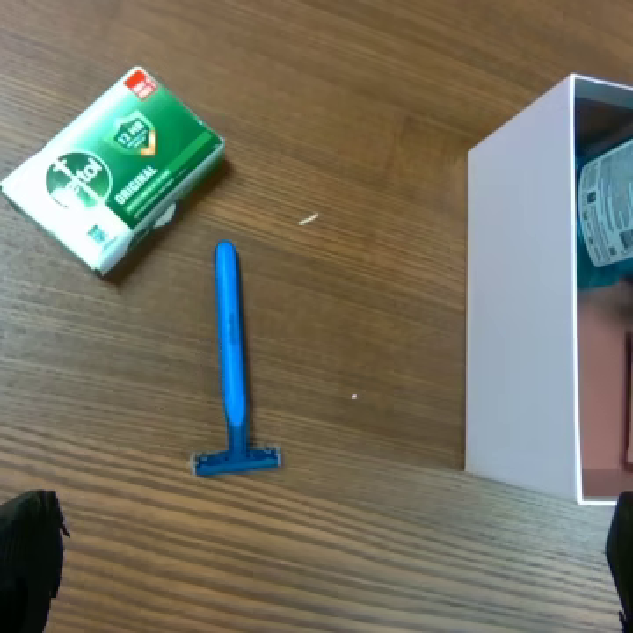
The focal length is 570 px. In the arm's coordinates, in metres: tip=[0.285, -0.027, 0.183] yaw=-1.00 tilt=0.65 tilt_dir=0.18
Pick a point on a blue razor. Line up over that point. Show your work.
Blue razor: pixel (238, 459)
Going straight down, the gripper lands at: (224, 439)
Offset right in the picture ≈ 0.007 m
Offset up in the picture ≈ -0.010 m
Picture right, in the arm's axes = (cos(yaw), sin(yaw)) = (cos(-1.00), sin(-1.00)) = (0.540, -0.841)
Picture up, in the arm's axes = (-sin(yaw), cos(yaw)) = (0.841, 0.540)
Move = offset right × picture right + offset up × picture up = 0.007 × (0.540, -0.841) + (-0.010) × (0.841, 0.540) = (-0.005, -0.011) m
New position = tip + move = (0.285, -0.027) + (-0.005, -0.011) = (0.280, -0.038) m
Distance to move = √((-0.005)² + (-0.011)²) = 0.012 m
Lined up before moving (within 0.02 m)? 0.012 < 0.02, so yes
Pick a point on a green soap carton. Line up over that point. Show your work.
Green soap carton: pixel (101, 185)
Going straight down, the gripper lands at: (224, 439)
Offset right in the picture ≈ -0.061 m
Offset up in the picture ≈ 0.113 m
Picture right, in the arm's axes = (cos(yaw), sin(yaw)) = (cos(-1.00), sin(-1.00)) = (0.540, -0.841)
Picture up, in the arm's axes = (-sin(yaw), cos(yaw)) = (0.841, 0.540)
Move = offset right × picture right + offset up × picture up = -0.061 × (0.540, -0.841) + 0.113 × (0.841, 0.540) = (0.062, 0.112) m
New position = tip + move = (0.285, -0.027) + (0.062, 0.112) = (0.347, 0.085) m
Distance to move = √(0.062² + 0.112²) = 0.128 m
Lined up before moving (within 0.02 m)? 0.128 ≥ 0.02, so no
